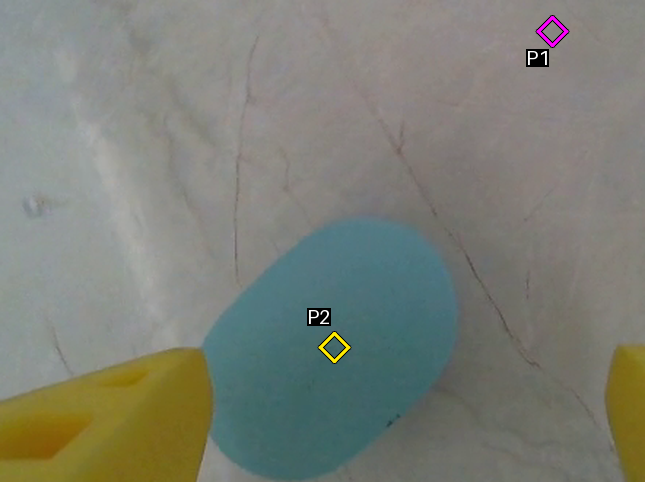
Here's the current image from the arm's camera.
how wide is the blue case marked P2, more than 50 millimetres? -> no
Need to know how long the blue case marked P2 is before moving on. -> 59 millimetres
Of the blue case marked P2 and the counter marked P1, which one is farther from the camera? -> the counter
